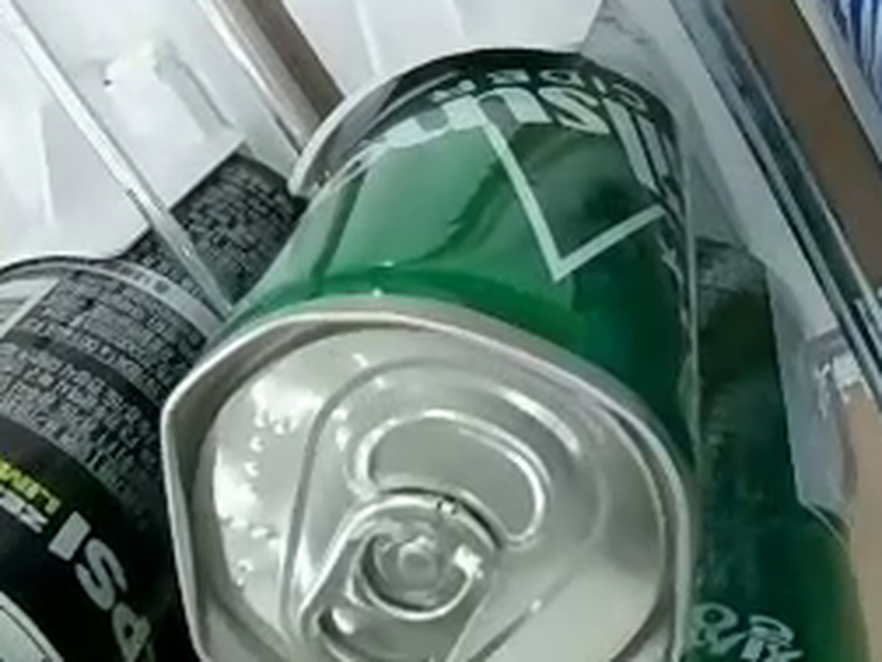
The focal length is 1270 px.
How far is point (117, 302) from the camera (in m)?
0.176
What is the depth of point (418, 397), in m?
0.107
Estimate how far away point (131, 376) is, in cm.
16.6
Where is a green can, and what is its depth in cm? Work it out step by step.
Pixel: (432, 439)
Edges: (169, 408), (690, 402)
Size in the image = sqrt((690 - 169)**2 + (408 - 402)**2) = 521 px
Physical size ~ 4.6 cm
Depth = focal length * physical size / size in the image = 1270 * 4.6 / 521 = 11.2 cm
